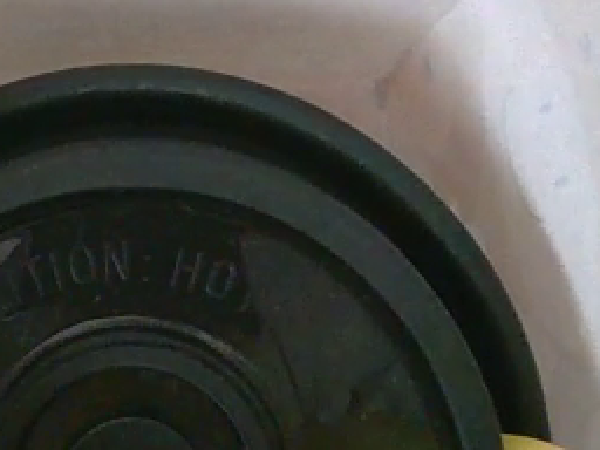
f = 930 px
How far away does the takeout coffee located at (137, 413) sit from the point where this was shot? Report lengths in cm. Roughly is fine.
Roughly 8cm.
The spot at pixel (287, 240) is how far from the camera? Report lengths in cm. Roughly is fine.
Its depth is about 8cm.
Could you tell me how far apart the spot at pixel (240, 148) and the spot at pixel (282, 437) really are? Report lengths in cm. Roughly is fine.
My estimate is 3cm.
